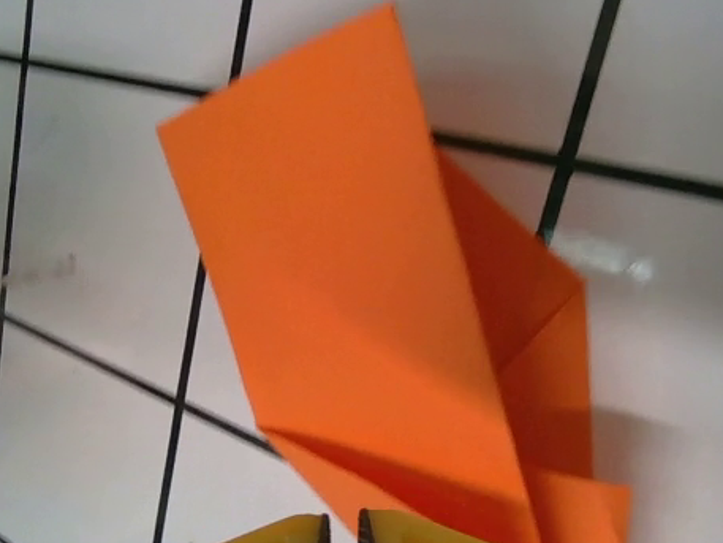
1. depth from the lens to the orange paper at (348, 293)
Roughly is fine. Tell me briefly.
6 inches from the camera.
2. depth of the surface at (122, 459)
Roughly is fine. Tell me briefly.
9 inches from the camera.
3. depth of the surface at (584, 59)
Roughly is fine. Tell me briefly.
6 inches from the camera.
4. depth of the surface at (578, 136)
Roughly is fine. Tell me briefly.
6 inches from the camera.
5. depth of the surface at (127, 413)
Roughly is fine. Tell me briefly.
9 inches from the camera.
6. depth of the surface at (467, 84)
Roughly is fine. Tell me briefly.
6 inches from the camera.
